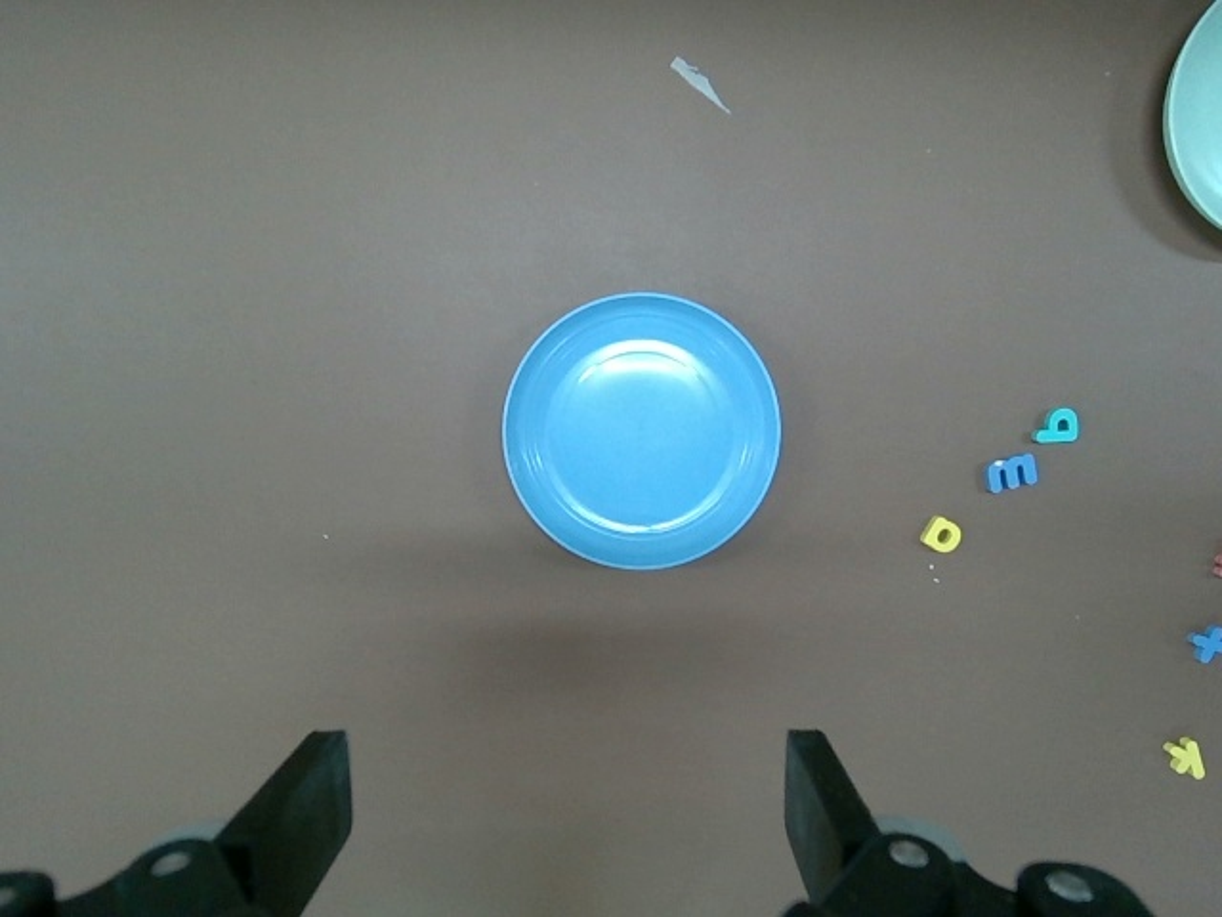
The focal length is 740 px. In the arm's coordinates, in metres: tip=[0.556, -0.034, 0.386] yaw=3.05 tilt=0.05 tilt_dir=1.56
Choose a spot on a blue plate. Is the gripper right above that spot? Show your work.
Blue plate: at (642, 415)
Where the gripper would land: (601, 479)
Error right in the image ≈ 0.032 m
Error up in the image ≈ 0.046 m
Image right, in the arm's axes = (cos(yaw), sin(yaw)) = (cos(3.05), sin(3.05)) = (-0.996, 0.091)
Image up, in the arm's axes = (-sin(yaw), cos(yaw)) = (-0.091, -0.996)
Move = error right × image right + error up × image up = 0.032 × (-0.996, 0.091) + 0.046 × (-0.091, -0.996) = (-0.036, -0.043) m
New position = tip + move = (0.556, -0.034) + (-0.036, -0.043) = (0.520, -0.077) m
Distance to move = √((-0.036)² + (-0.043)²) = 0.056 m
Lined up (within 0.02 m)? 0.056 ≥ 0.02, so no
